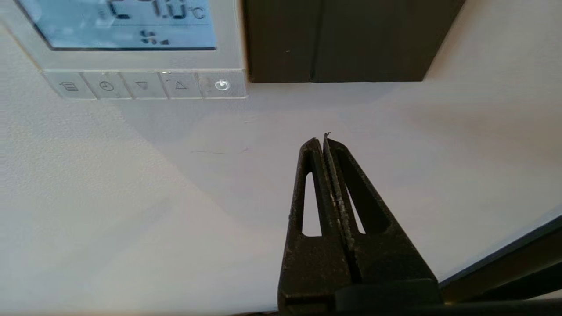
Next, the distance between the spot at <148, 229> and the spot at <367, 120>. Measure in inches. Reply in plain English.
A straight line from the spot at <148, 229> to the spot at <367, 120> would be 8.5 in long.
What is the distance between the camera and the spot at <272, 108>, in inches? Reply in plain English.
The distance between the camera and the spot at <272, 108> comes out to 6.3 in.
What depth does the camera see the spot at <168, 220> at, in inches? Reply in plain English.
The spot at <168, 220> has a depth from the camera of 9.8 in.
